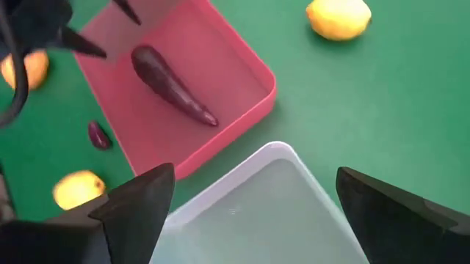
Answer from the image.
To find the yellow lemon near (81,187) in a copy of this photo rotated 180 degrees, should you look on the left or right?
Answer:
right
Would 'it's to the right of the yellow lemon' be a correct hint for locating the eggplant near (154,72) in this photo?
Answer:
yes
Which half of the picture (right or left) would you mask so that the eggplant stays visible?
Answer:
right
